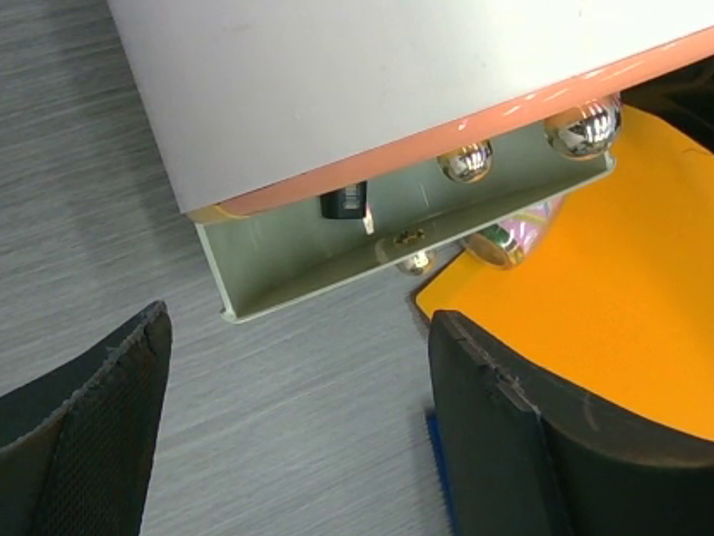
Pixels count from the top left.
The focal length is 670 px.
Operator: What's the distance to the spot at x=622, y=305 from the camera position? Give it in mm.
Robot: 447 mm.
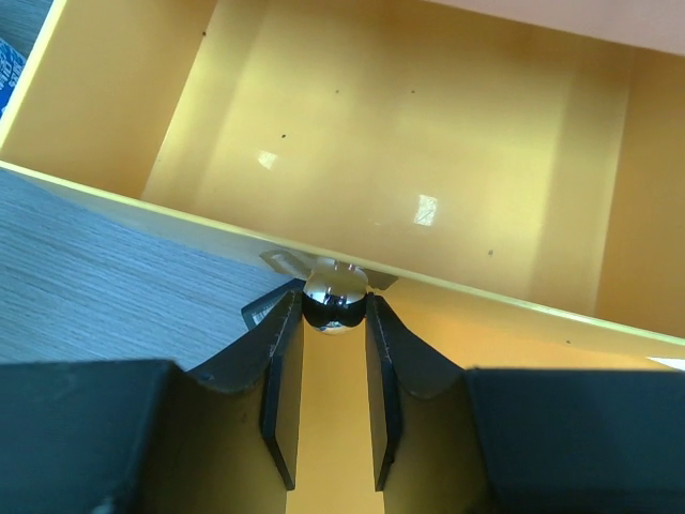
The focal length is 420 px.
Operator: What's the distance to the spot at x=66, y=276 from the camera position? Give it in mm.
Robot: 292 mm.
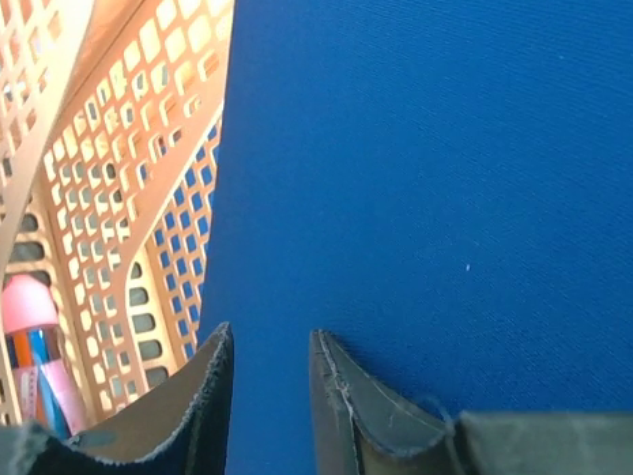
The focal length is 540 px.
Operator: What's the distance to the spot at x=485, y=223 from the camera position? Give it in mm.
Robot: 106 mm.
